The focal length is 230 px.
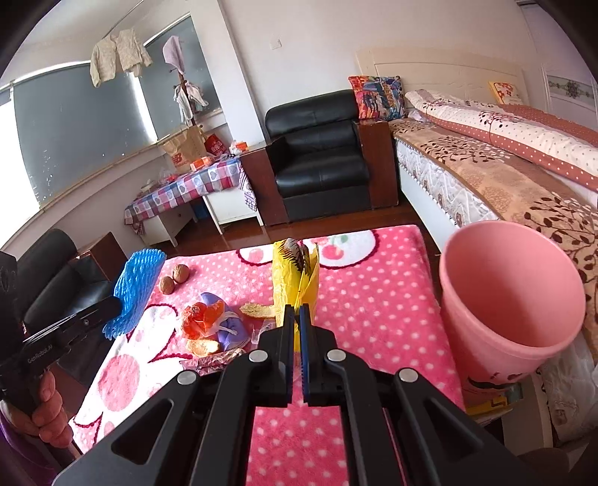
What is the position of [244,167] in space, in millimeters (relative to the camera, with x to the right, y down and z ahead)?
(-327, -532, 1327)

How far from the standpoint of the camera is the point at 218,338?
0.832 ft

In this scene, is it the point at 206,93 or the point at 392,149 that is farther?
the point at 206,93

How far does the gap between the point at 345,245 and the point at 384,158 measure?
3.493ft

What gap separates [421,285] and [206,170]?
151.0cm

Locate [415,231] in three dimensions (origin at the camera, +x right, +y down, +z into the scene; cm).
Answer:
(18.3, -3.5, 32.2)

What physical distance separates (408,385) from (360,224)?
1298 mm

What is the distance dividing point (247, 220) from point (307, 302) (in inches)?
68.03

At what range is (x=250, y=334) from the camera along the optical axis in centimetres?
26.5

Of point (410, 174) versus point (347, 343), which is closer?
point (347, 343)

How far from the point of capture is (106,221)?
1.450m

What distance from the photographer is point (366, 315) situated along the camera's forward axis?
246 millimetres

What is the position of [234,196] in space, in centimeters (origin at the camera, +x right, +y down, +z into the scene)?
(-43.2, -39.6, 151.5)

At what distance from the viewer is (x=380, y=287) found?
27.1 cm

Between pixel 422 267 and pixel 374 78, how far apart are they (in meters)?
1.666

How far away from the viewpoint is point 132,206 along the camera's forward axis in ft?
5.329

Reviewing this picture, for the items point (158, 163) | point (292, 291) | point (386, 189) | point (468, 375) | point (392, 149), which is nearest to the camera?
point (292, 291)

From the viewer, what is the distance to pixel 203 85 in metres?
1.541

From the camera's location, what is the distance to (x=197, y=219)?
216.9 centimetres

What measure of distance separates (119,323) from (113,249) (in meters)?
1.124

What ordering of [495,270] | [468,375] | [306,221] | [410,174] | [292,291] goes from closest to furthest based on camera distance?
[292,291]
[468,375]
[495,270]
[410,174]
[306,221]

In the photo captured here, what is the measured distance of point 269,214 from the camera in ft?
4.945
